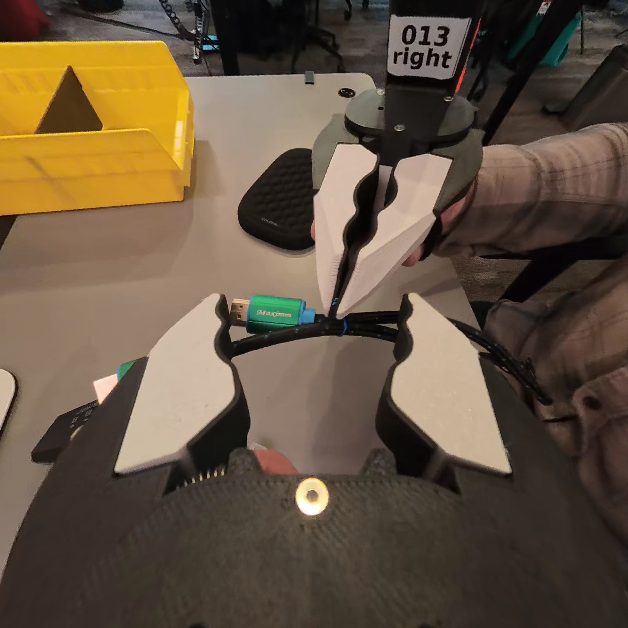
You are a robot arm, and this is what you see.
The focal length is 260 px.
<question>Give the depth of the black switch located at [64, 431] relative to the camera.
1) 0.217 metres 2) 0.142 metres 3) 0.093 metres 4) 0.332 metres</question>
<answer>1)</answer>
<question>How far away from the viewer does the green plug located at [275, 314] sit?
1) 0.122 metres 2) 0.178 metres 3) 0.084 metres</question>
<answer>1)</answer>
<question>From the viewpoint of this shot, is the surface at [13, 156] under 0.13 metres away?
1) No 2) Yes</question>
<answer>1)</answer>
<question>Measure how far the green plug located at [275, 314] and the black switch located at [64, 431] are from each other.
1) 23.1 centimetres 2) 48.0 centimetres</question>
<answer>1)</answer>
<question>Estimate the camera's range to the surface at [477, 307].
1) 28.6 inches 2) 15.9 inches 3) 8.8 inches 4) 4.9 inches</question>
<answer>2)</answer>
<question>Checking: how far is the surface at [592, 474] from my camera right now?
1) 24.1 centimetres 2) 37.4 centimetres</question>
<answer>1)</answer>
